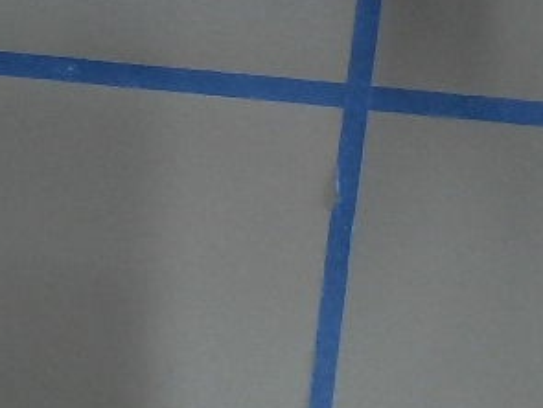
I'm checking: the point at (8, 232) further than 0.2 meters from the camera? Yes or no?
Yes

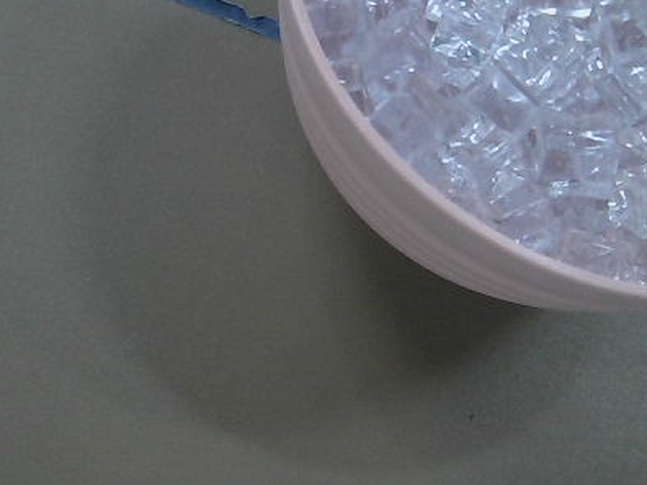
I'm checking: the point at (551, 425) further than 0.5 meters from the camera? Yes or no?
No

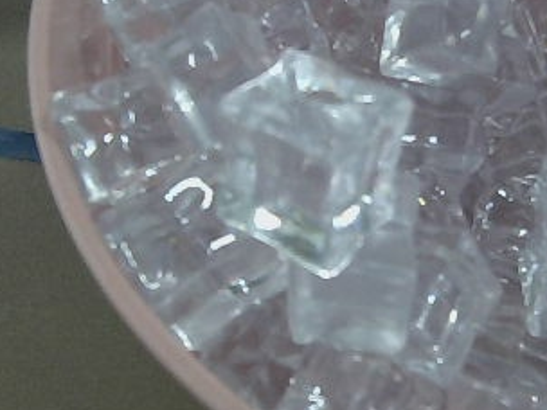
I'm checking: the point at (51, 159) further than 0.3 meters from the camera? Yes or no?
No

